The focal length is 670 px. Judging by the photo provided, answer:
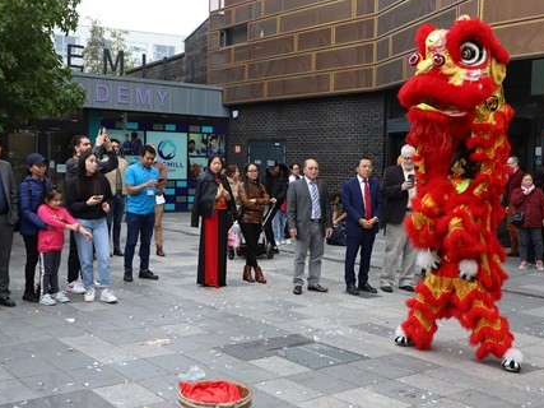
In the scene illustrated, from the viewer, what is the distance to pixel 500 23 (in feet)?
39.3

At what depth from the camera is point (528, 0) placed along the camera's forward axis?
11576mm

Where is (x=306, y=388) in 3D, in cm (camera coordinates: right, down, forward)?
(27, 142, 519)

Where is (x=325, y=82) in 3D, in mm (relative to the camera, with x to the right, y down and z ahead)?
(1556, -3532, 19528)

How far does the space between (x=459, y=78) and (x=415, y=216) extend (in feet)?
4.20

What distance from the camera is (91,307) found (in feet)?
25.9

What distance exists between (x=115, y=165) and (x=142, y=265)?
1907 millimetres

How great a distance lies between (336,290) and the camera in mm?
9551

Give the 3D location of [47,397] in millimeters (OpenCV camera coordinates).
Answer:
(-1601, 1379, 4846)

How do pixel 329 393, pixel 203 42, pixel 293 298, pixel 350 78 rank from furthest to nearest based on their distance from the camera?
pixel 203 42 > pixel 350 78 > pixel 293 298 > pixel 329 393

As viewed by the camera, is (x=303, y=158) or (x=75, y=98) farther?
(x=303, y=158)

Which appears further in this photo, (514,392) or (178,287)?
(178,287)

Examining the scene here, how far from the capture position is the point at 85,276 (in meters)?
8.19

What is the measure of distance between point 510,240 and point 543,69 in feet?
12.1

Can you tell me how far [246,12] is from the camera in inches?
879

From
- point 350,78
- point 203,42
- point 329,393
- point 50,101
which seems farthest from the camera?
point 203,42

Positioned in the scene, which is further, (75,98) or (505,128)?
(75,98)

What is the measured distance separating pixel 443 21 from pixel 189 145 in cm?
1167

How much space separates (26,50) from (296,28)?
1005cm

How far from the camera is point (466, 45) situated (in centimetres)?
581

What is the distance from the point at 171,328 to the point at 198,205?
270 cm

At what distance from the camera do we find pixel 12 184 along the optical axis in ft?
25.7

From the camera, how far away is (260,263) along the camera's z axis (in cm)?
1213
